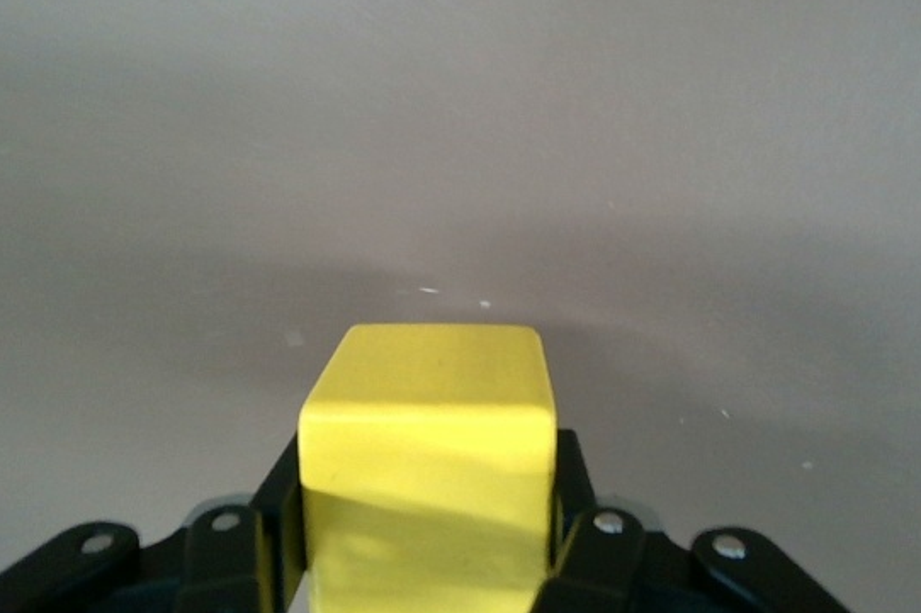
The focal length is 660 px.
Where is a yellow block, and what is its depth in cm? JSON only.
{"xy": [429, 420], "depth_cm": 12.4}
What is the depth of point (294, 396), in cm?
24.7
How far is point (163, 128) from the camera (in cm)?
22.9
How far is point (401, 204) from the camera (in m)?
0.228
